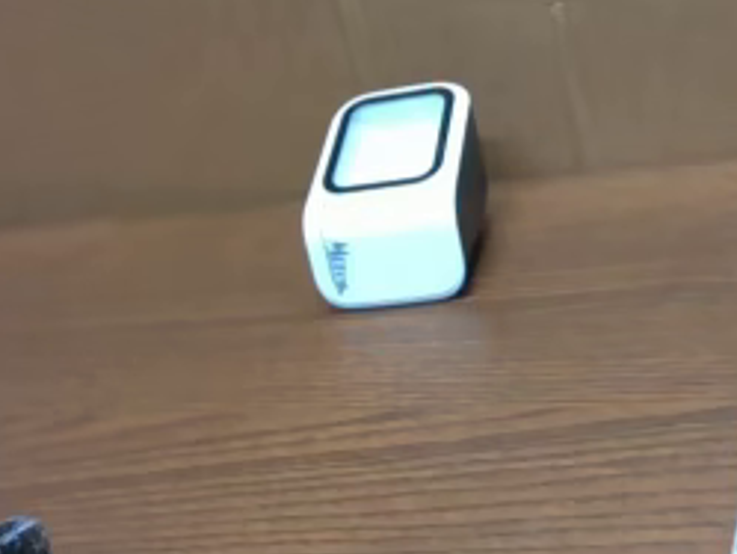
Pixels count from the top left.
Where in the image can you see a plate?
I can't answer that: there isn't a plate in the photo.

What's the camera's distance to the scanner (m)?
0.531 meters

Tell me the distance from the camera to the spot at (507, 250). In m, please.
0.574 meters

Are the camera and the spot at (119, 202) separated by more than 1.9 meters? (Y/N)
N

